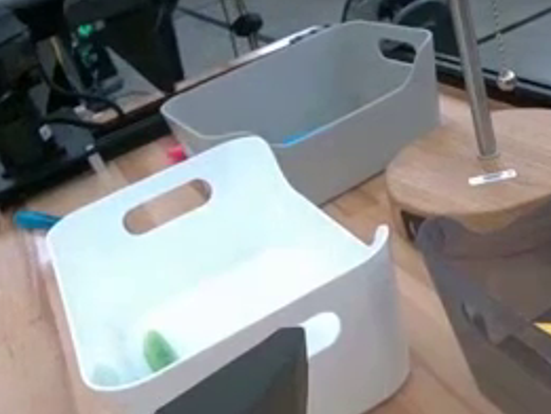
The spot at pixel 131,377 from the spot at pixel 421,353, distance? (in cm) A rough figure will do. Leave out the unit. 16
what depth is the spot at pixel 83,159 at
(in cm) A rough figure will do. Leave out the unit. 75
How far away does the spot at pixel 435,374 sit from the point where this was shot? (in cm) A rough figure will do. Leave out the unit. 32
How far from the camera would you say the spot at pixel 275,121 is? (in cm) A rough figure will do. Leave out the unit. 61
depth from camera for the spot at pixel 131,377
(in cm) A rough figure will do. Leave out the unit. 39
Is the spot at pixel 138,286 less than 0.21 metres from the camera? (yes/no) No.
